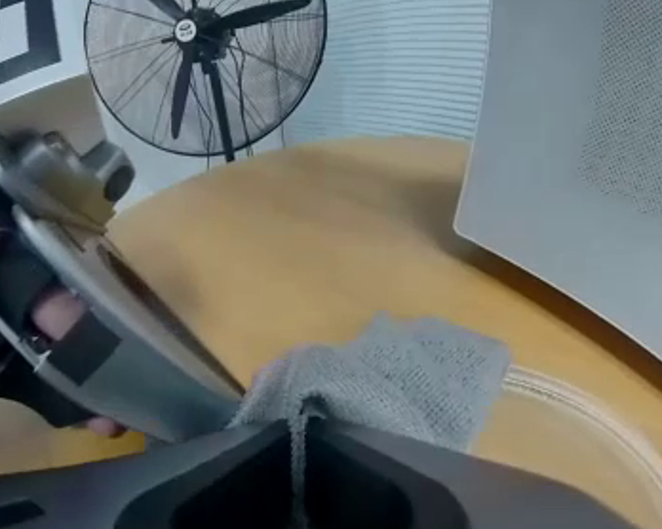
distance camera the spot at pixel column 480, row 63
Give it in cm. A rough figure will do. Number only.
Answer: 61
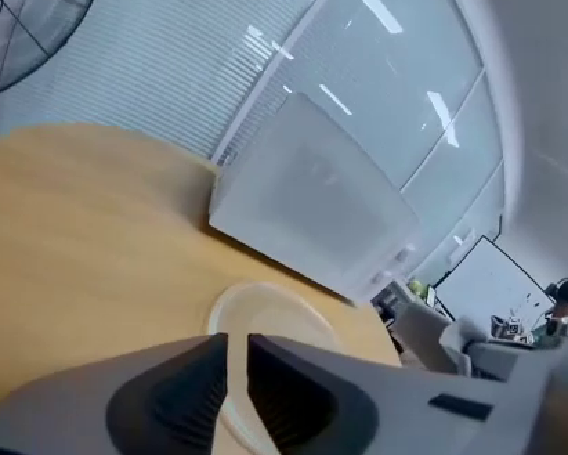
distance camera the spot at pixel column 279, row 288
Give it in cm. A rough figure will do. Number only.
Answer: 34
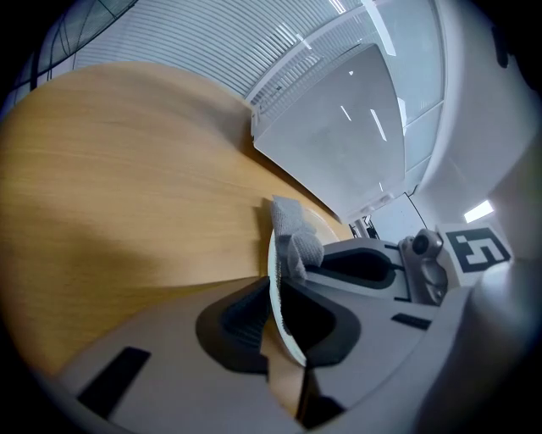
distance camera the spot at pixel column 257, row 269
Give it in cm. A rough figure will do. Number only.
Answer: 12
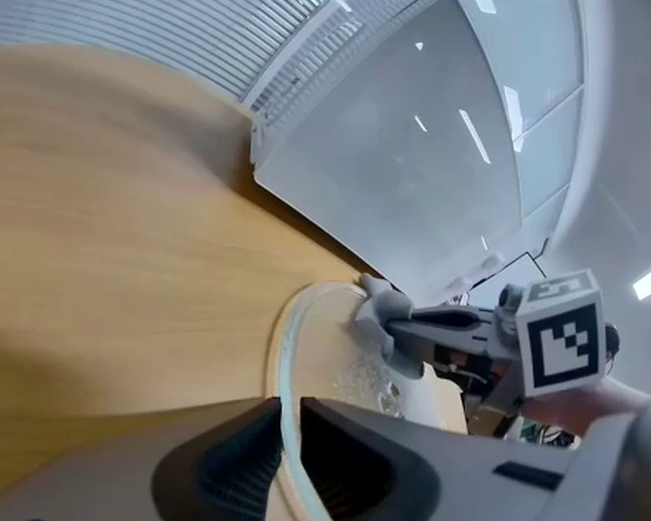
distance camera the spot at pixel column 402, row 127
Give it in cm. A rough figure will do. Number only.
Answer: 19
